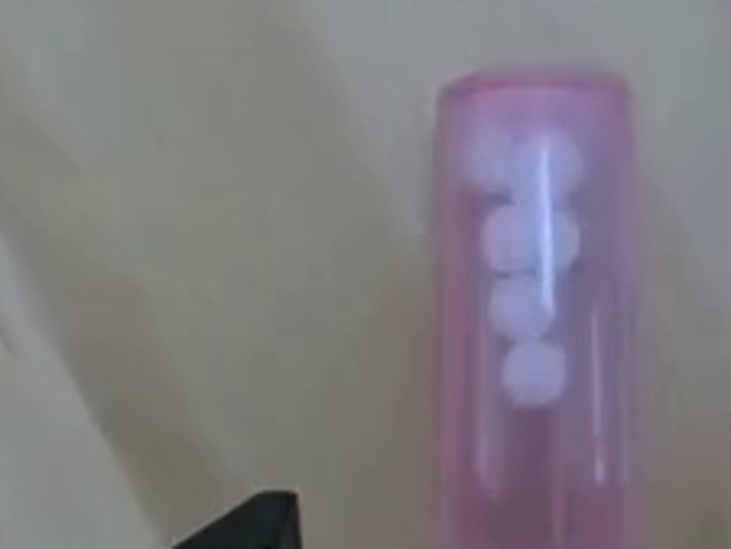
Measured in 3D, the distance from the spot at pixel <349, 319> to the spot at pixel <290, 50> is 0.035 metres.
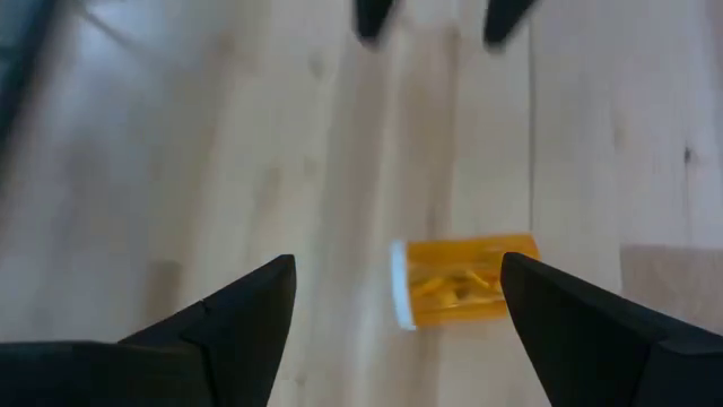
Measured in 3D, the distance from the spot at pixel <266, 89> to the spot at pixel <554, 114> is 0.195 metres.
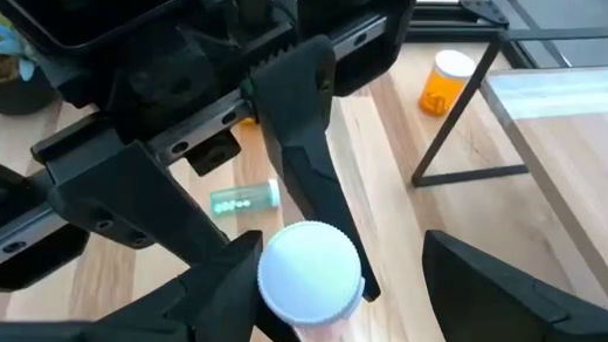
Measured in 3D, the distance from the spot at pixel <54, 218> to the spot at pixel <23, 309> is 0.235 metres.
